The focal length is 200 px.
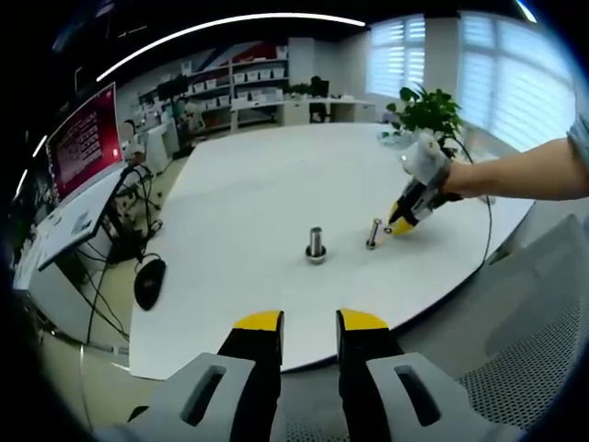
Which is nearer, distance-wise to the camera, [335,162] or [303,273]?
[303,273]

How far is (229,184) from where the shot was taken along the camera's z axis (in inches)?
22.43

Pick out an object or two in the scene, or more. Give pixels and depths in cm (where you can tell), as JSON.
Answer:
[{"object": "monitor", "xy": [85, 138]}, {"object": "grey mesh chair", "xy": [544, 305]}, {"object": "thinner bolt", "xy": [371, 244], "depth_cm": 35.7}, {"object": "dark mouse", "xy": [151, 281], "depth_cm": 27.8}, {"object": "thick threaded stud", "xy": [316, 244], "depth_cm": 31.9}, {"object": "white table", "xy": [258, 203], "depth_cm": 48.4}]

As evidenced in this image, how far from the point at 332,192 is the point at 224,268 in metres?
0.333

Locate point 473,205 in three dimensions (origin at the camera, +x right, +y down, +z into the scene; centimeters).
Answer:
(57.0, -6.4, 47.9)

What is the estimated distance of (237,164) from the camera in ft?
2.271

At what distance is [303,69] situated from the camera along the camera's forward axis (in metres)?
3.939

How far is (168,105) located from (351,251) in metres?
4.849

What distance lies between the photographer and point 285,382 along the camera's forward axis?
0.633ft

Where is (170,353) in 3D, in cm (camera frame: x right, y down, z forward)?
(-21.2, 20.2, 20.0)

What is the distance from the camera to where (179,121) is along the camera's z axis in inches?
121.85

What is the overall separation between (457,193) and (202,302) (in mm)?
490

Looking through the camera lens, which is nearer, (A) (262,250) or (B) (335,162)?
(A) (262,250)

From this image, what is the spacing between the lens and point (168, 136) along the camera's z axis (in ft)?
9.851

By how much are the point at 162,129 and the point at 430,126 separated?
13.615ft

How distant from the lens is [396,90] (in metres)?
2.680

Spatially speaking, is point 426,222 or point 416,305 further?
point 426,222

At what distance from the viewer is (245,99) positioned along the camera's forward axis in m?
2.591
